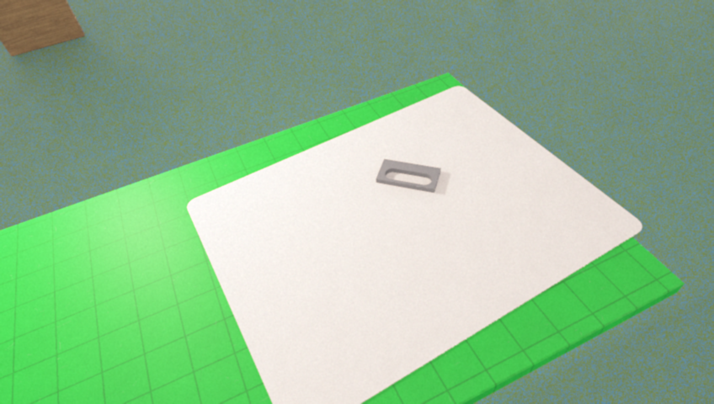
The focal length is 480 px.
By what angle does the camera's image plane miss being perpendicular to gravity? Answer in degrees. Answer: 42°
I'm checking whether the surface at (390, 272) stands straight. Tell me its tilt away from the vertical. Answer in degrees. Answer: 90°
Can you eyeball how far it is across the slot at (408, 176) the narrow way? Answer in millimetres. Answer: 26 mm
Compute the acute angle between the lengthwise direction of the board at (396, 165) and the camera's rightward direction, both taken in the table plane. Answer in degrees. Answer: 18°
